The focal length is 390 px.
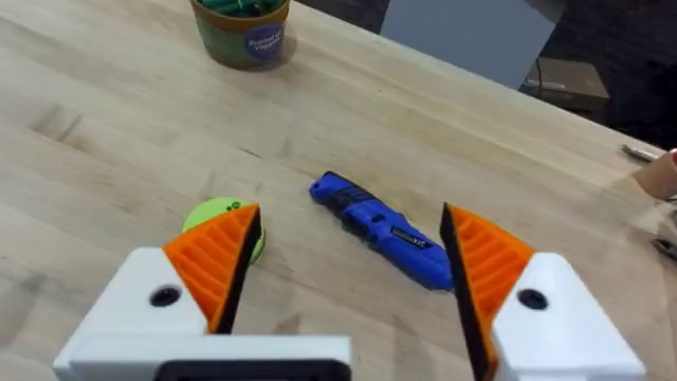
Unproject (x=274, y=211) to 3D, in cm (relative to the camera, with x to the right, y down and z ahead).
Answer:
(-8.5, 3.3, 48.3)

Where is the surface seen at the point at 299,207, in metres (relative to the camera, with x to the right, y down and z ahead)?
(-0.055, 0.029, 0.491)

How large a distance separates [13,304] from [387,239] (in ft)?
1.28

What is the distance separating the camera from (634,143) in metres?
0.64

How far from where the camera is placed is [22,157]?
0.46 m

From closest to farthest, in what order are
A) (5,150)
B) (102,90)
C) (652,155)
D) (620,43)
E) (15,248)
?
(15,248)
(5,150)
(102,90)
(652,155)
(620,43)

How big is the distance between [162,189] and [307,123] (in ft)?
0.69

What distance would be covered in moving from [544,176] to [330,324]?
38.8cm

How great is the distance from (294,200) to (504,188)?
11.83 inches

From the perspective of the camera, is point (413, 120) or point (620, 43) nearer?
point (413, 120)

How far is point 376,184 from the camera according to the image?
525 mm

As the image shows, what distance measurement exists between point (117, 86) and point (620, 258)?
73.1 cm

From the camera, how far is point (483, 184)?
555 millimetres

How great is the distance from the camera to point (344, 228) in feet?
1.60

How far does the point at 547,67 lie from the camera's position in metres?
1.81

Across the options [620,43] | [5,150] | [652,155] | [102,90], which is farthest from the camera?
[620,43]

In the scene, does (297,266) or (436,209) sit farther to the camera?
(436,209)

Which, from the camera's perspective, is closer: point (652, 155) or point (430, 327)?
point (430, 327)

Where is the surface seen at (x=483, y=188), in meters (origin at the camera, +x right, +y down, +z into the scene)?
(0.201, 0.005, 0.551)

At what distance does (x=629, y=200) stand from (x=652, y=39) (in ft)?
7.38

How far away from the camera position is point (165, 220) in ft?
1.49

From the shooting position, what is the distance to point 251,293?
1.419 ft

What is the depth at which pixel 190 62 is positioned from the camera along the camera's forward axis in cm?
56.6
